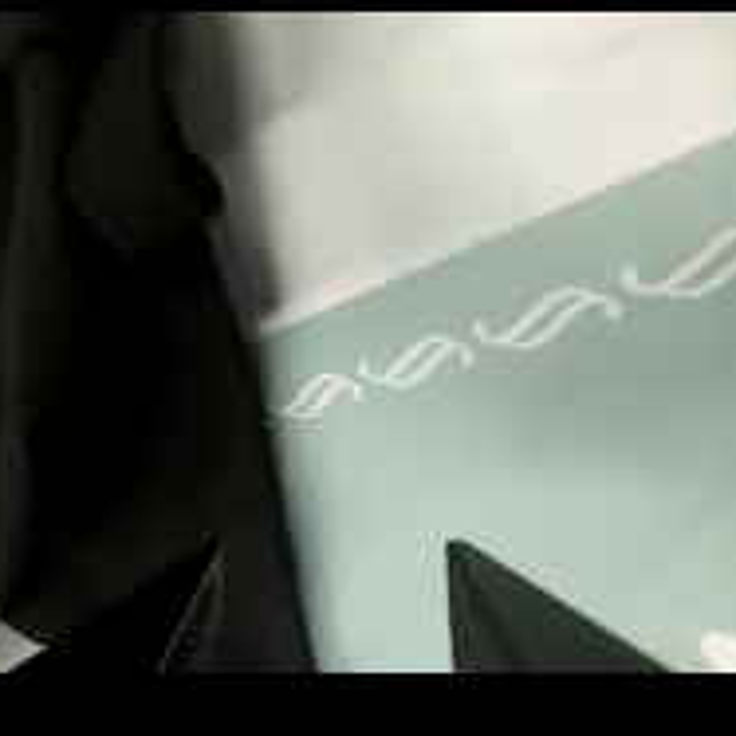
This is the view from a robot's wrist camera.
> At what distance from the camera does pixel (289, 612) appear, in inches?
10 in
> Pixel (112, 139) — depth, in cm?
22 cm
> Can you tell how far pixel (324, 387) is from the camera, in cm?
23 cm
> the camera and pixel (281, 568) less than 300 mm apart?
yep
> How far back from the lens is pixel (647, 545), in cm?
18 cm
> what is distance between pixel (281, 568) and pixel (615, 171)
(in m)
0.15 m
